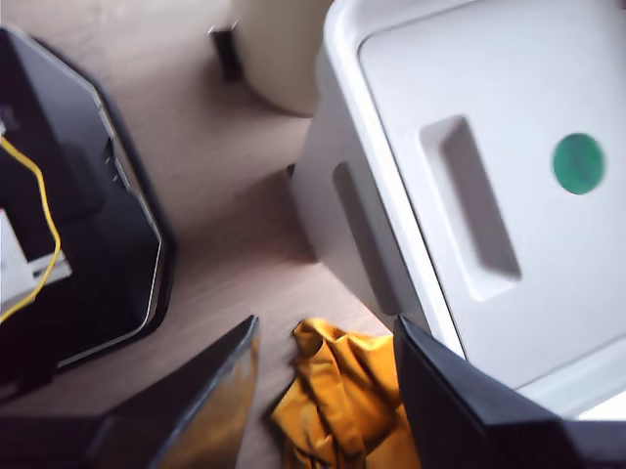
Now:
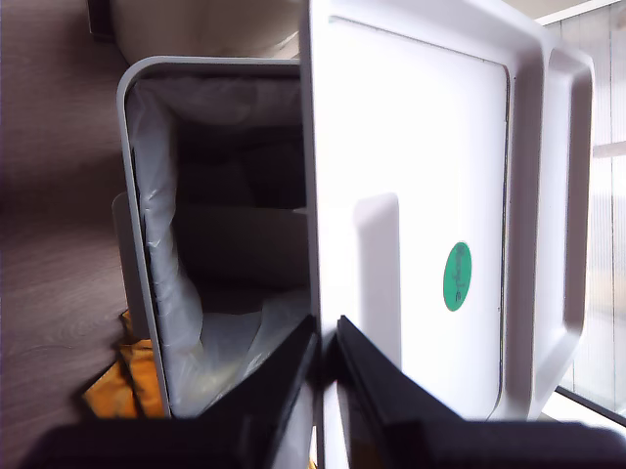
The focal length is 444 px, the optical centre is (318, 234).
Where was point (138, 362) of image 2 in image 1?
[317, 376]
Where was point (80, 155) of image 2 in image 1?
[232, 187]
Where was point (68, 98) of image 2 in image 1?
[213, 137]
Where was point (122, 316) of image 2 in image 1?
[294, 332]
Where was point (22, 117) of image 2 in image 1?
[180, 163]
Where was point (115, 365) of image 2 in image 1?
[296, 382]
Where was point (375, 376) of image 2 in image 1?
on the gripper
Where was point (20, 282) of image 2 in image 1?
[201, 313]
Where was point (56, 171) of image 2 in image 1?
[214, 205]
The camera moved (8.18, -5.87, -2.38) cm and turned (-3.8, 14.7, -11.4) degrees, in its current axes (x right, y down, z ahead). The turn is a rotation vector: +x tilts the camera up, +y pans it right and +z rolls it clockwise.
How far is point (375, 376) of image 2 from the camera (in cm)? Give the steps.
Match in image 1: it moves with the camera, so can't triangulate
Estimated depth ≈ 9.3 cm
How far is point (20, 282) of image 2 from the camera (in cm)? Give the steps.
Match in image 1: (201, 313)
Lens distortion: small
Corrected for the turn = (201, 313) rotated by (3.8, -14.7, 11.4) degrees = (57, 251)
Parallax in x = 57 − 20 = 37 px
Pixels from centre = 57 − 318 = -261 px
Depth = (focal length × move right − pixels from centre × move ahead) ÷ parallax = (444 × 8.18 − (-261) × (-2.38)) ÷ 37 = (3631.92 − 621.18) ÷ 37 = 3010.74 ÷ 37 = 81.4 cm
